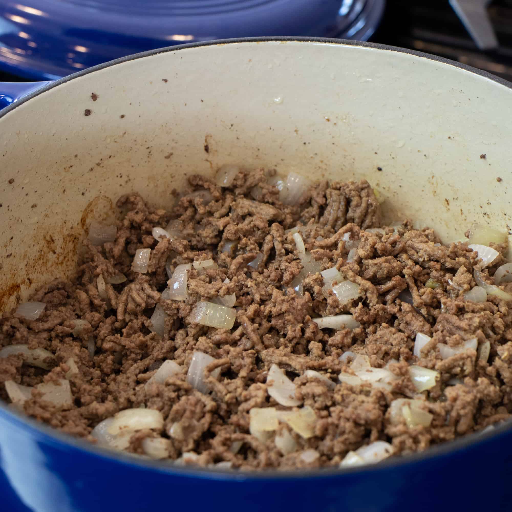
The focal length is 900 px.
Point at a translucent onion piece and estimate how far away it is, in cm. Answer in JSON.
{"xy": [136, 420], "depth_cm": 38.8}
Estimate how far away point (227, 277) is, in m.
0.47
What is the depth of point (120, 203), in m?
0.51
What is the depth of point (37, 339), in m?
0.43
